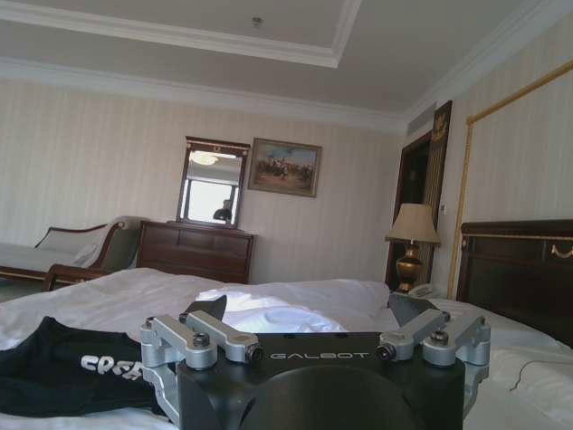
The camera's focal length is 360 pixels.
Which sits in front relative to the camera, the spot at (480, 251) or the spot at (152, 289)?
The spot at (152, 289).
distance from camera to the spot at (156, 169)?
Around 4.01 meters.
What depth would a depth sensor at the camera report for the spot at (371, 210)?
Around 4.06 meters.
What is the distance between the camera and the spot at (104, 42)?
Around 3.24 meters.
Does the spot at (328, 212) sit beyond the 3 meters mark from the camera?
Yep.
